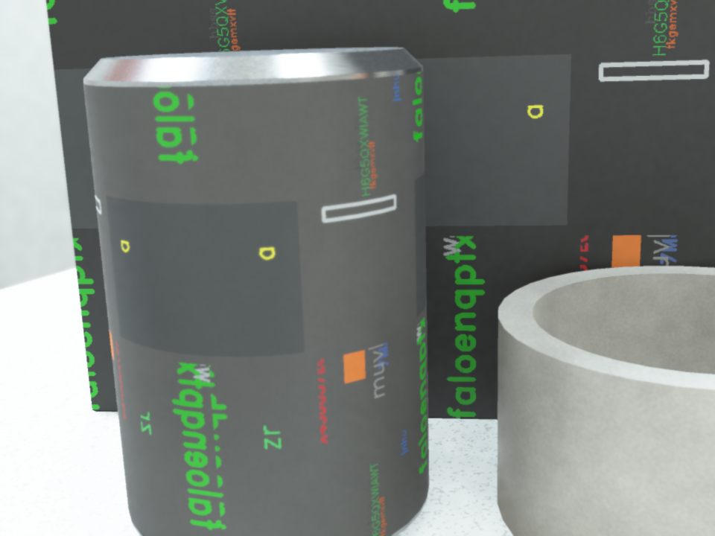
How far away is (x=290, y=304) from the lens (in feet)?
0.588

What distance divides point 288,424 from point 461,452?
0.271 feet

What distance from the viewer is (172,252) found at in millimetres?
179

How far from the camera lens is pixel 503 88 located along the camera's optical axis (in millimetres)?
249

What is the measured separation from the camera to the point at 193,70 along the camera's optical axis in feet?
0.557

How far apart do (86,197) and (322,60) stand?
12.4 centimetres

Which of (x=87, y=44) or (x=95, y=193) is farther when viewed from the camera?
(x=87, y=44)

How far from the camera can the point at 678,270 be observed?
9.80 inches

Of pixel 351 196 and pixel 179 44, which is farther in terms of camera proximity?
pixel 179 44

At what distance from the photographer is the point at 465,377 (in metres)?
0.271

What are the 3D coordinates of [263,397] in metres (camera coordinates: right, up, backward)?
(-0.019, -0.026, -0.183)

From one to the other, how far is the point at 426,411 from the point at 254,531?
50 mm

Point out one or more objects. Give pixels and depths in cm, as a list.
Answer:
- can (266, 287): 17.7 cm

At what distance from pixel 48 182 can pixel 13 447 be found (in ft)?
8.077

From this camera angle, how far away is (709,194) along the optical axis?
249 mm

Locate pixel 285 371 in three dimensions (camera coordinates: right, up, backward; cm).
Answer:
(-1.4, -2.1, -18.2)

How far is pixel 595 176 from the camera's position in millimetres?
251

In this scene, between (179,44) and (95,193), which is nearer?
(95,193)
